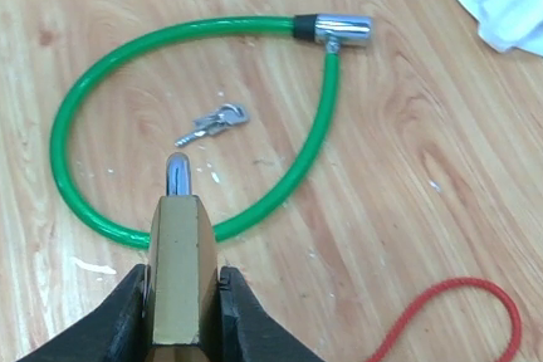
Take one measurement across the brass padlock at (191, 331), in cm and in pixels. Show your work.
True size ≈ 1.3 cm
Opposite edges: (147, 333), (219, 331)
Apparent size = √((219 - 147)² + (333 - 331)²) = 72 px
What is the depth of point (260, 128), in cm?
40.2
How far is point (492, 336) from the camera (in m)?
0.331
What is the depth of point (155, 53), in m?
0.439
